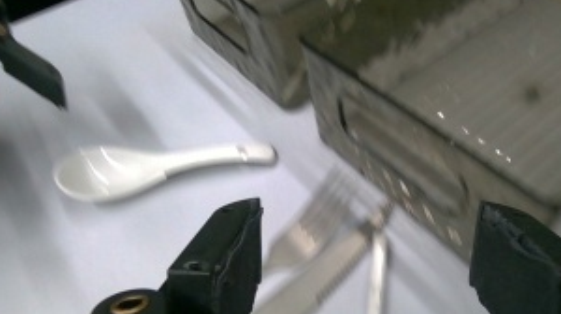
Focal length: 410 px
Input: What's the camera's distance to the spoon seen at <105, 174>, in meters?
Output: 0.259
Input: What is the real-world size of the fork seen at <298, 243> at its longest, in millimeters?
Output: 65
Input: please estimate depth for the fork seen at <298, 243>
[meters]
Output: 0.224
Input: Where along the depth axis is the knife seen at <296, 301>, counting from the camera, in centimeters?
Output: 20.6
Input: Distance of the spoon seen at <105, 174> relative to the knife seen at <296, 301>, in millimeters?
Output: 152
